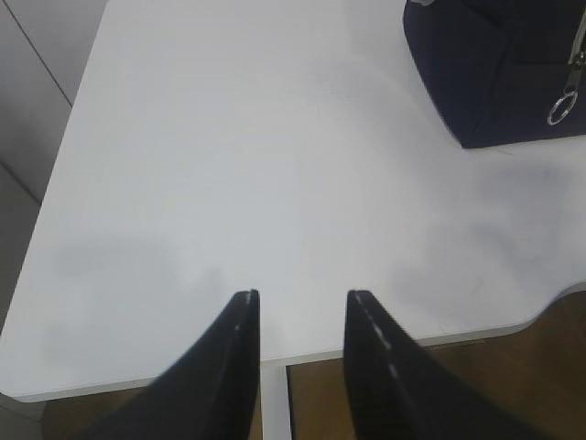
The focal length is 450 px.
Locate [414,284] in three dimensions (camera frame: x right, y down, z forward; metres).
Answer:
(0.084, 0.055, 0.312)

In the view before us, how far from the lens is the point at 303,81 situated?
463 millimetres

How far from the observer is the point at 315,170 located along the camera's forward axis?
0.386m

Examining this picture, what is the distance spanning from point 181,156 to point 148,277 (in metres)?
0.124

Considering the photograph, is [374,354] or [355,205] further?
[355,205]

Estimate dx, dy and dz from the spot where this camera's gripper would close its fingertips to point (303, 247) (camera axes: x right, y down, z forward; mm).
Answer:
(5, -4, 217)

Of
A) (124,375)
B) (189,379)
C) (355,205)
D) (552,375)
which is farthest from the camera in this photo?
(552,375)

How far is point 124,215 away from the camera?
1.204 ft

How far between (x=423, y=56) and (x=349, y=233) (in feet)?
0.711

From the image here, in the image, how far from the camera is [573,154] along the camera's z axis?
381 millimetres

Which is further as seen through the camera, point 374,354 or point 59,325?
point 59,325

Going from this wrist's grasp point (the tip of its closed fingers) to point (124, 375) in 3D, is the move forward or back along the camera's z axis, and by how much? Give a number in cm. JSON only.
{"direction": "forward", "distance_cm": 16.5}

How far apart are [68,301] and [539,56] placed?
0.374 metres

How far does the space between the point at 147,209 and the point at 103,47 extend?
0.877 ft

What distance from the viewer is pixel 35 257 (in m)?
0.347

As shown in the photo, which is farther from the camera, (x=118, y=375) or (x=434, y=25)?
(x=434, y=25)

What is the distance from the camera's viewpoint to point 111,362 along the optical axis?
0.291m

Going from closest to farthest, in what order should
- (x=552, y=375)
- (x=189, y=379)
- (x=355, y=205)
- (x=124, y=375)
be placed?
(x=189, y=379) → (x=124, y=375) → (x=355, y=205) → (x=552, y=375)

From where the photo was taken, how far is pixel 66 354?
297mm

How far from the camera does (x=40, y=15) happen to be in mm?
667

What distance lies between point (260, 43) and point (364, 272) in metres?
0.313

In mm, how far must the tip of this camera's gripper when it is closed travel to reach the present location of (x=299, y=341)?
179

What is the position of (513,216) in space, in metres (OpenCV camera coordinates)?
(0.167, 0.009, 0.343)

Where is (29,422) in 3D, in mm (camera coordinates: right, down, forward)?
(-488, 402, 840)

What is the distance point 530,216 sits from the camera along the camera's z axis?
0.342m

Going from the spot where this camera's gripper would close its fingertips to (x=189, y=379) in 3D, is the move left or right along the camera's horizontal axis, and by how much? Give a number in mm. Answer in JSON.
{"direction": "left", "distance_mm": 20}

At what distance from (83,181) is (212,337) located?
0.349 meters
